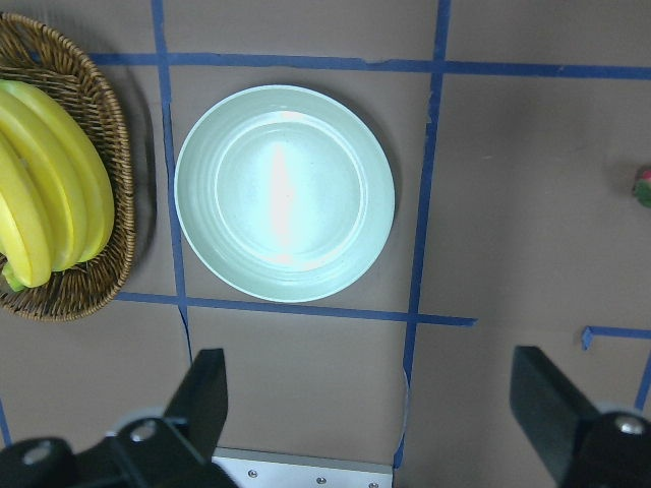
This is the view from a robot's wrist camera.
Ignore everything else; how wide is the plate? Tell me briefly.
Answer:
The plate: about 7.8 in.
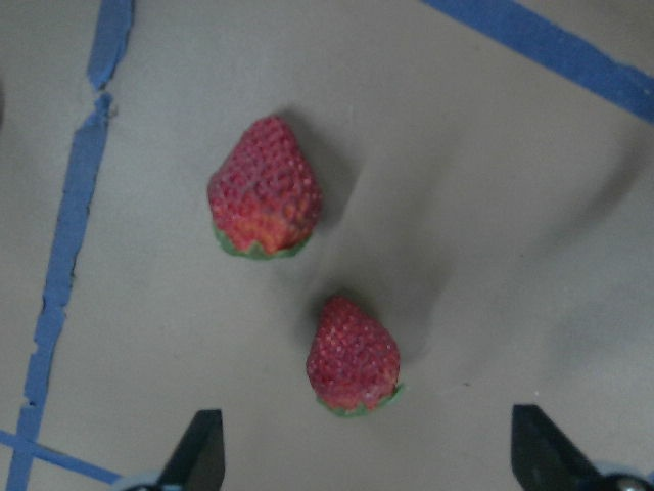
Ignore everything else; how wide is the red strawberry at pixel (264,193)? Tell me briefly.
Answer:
The red strawberry at pixel (264,193): about 1.2 in.
